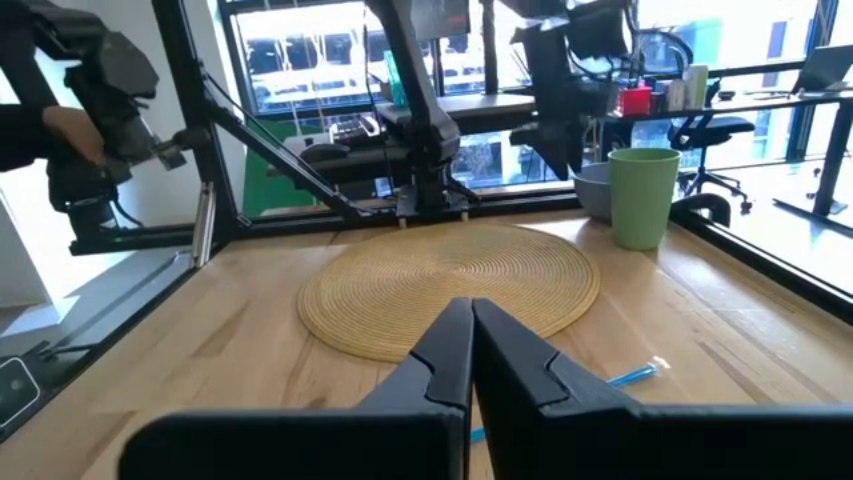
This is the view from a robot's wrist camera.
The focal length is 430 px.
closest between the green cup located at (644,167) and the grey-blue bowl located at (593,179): the green cup
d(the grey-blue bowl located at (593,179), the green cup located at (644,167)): 17cm
